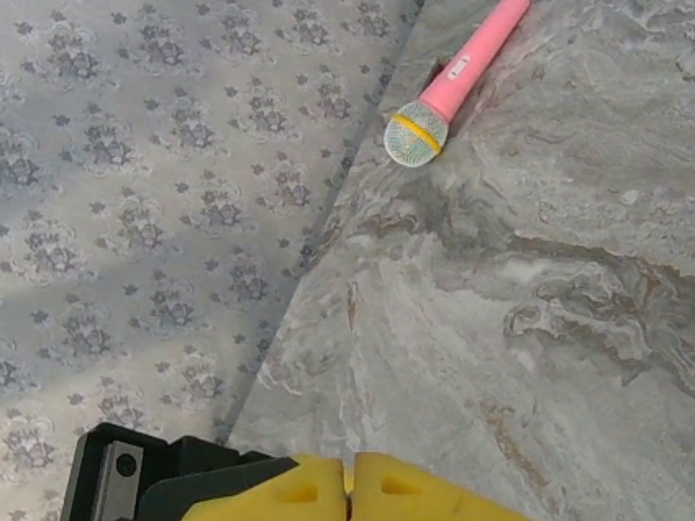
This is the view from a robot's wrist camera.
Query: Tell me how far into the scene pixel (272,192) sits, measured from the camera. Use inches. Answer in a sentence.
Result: The distance between the lens and pixel (272,192) is 28.0 in.
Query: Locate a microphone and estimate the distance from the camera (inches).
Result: (454,77), 21.6 in
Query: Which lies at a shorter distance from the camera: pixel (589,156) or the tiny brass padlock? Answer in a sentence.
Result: I'd need a view that shows the tiny brass padlock, and this one doesn't.
